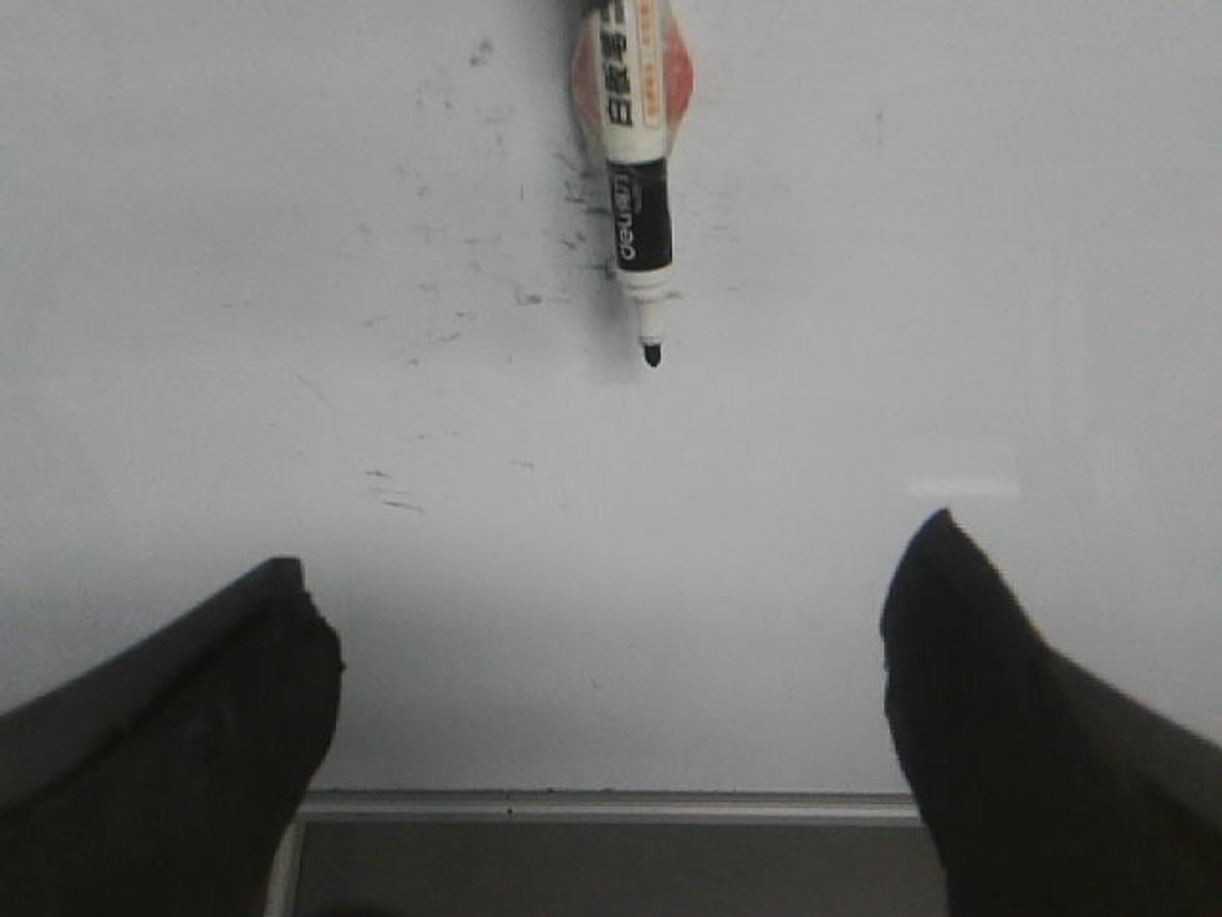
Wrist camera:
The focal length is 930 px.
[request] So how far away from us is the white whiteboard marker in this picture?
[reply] Roughly 0.208 m.
